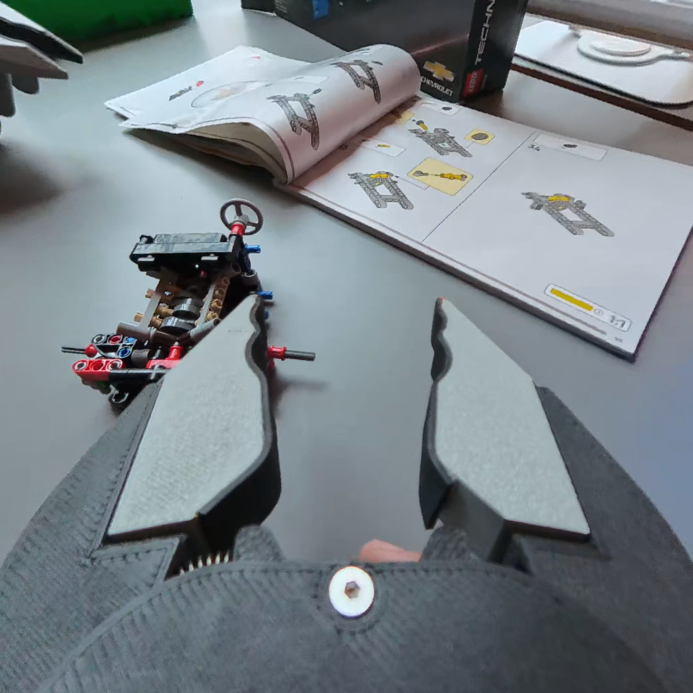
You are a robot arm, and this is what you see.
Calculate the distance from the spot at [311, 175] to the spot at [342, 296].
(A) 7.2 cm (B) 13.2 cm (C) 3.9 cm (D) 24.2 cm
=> (B)
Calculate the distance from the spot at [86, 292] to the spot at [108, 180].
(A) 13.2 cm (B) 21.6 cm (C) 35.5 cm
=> (A)
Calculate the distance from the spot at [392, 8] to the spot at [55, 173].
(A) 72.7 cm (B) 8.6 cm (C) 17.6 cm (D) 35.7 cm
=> (D)
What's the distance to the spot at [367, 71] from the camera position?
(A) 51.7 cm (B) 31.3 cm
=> (B)
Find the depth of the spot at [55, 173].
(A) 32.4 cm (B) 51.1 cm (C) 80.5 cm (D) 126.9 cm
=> (A)
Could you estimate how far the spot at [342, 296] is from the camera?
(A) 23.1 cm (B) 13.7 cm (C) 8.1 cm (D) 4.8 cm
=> (A)
